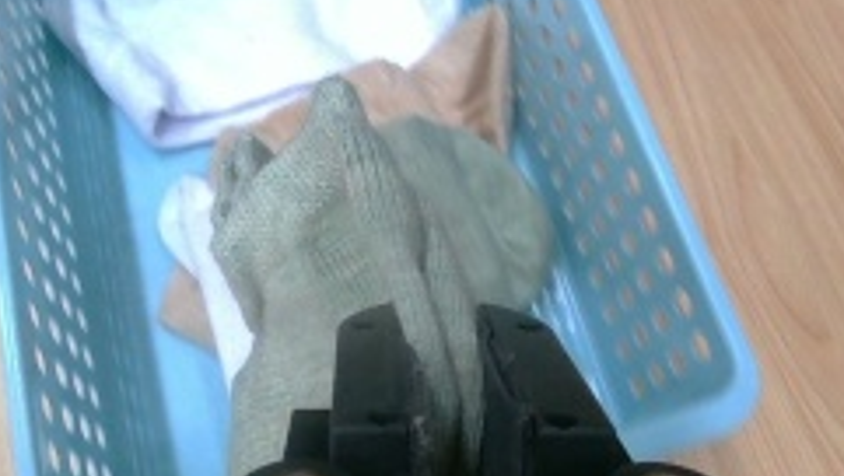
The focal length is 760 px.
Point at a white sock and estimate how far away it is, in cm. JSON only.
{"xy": [208, 47], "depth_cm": 33.2}
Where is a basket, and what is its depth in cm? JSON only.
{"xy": [120, 411], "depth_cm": 28.9}
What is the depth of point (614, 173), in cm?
26.5
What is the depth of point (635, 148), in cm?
24.9
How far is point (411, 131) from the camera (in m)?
0.26
